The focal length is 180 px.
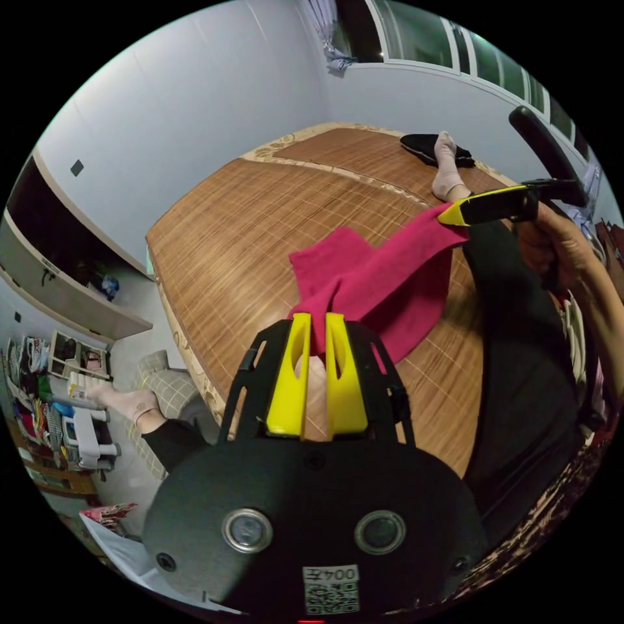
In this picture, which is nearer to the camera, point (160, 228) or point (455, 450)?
point (455, 450)

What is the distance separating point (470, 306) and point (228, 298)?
796 mm

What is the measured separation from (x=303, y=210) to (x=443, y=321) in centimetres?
67.2

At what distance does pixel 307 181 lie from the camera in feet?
2.60

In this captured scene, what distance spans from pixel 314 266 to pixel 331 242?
11.0 cm

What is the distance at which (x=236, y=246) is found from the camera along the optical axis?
693mm

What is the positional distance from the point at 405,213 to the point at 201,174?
5.210 feet

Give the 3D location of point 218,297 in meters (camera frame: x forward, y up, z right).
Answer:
(0.609, 0.075, -0.344)

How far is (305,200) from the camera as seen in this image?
729mm

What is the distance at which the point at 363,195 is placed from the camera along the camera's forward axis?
0.68 meters

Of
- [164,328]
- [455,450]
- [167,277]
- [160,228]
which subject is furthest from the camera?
[164,328]

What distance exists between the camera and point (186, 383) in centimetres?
62.2

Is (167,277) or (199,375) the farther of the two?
(167,277)

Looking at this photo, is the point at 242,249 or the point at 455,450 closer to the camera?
the point at 455,450

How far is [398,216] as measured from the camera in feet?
2.00

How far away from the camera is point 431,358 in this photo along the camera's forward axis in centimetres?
41.9

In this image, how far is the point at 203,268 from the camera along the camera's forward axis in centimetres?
68.5

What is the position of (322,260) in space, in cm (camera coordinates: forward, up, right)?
(57.3, 18.6, 2.7)

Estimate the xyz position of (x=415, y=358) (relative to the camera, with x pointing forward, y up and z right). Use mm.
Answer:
(425, -103, 261)

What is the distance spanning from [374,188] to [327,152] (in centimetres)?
58.1

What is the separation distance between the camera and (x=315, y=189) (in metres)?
0.75

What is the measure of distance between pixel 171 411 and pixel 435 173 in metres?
1.72

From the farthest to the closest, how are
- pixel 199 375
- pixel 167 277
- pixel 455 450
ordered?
1. pixel 167 277
2. pixel 199 375
3. pixel 455 450
